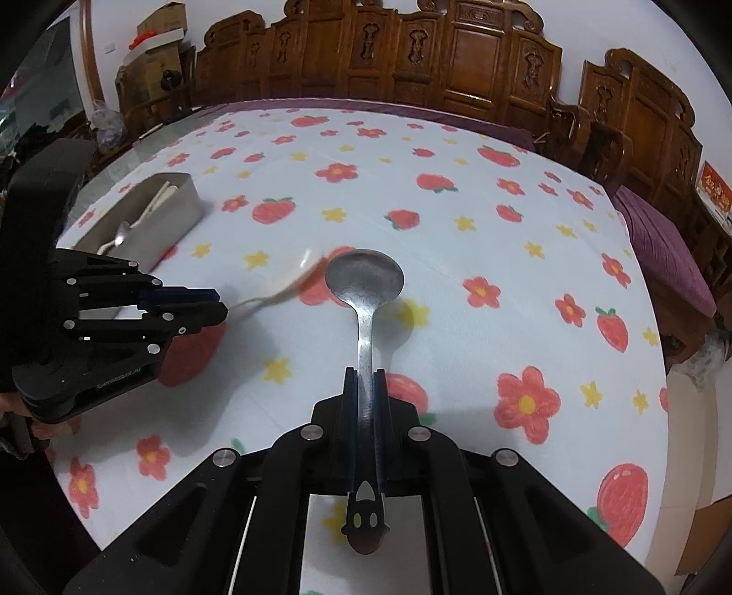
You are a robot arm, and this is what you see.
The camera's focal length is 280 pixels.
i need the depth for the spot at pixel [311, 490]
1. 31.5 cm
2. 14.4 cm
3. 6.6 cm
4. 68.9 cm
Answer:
3
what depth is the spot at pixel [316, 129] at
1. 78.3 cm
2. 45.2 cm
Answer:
2
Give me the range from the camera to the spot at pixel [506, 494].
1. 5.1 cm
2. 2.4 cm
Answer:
1
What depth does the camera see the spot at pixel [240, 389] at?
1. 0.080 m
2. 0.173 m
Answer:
2
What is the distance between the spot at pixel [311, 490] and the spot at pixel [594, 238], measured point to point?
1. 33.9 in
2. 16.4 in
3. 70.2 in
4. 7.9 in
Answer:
2
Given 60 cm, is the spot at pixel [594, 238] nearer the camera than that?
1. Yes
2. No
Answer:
1
